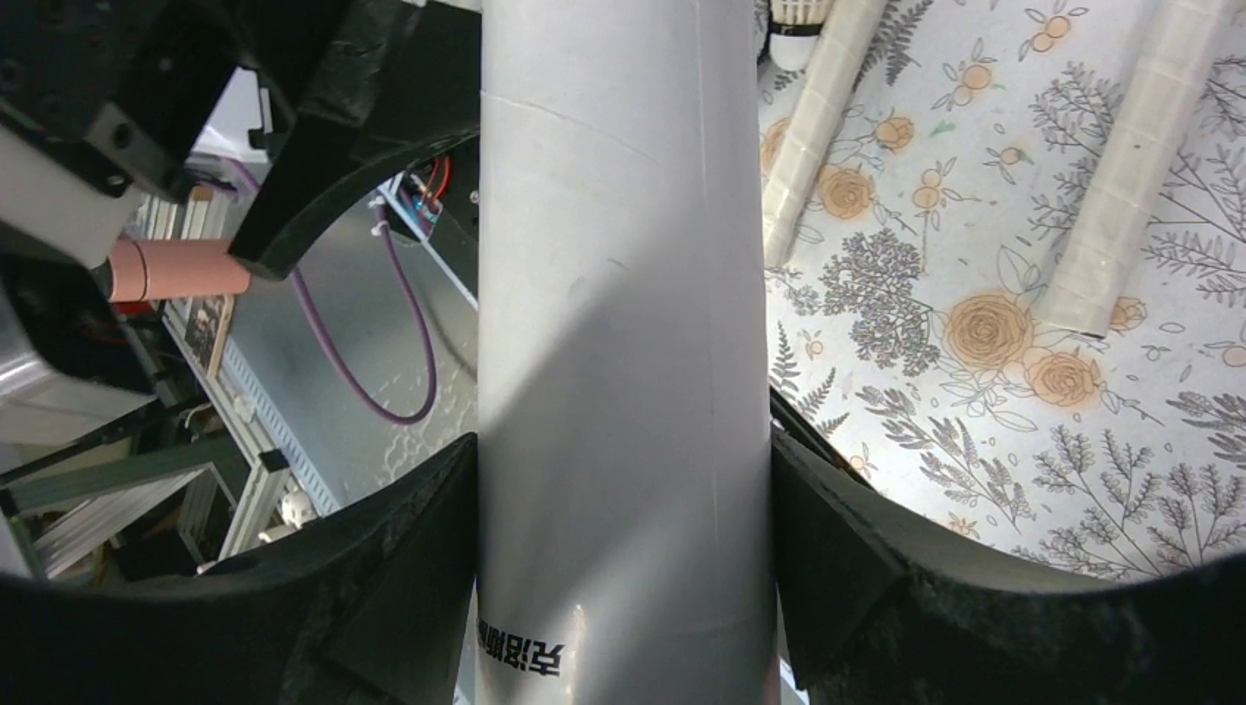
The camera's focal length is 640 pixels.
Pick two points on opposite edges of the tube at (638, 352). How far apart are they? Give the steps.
Actual size ≈ 5.5 cm
Edge pixels: (479, 352), (766, 352)
Size in the image = 766 − 479 = 287 px
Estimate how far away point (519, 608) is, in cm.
11.1
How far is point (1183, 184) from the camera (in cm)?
27.9
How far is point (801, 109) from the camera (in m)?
0.342
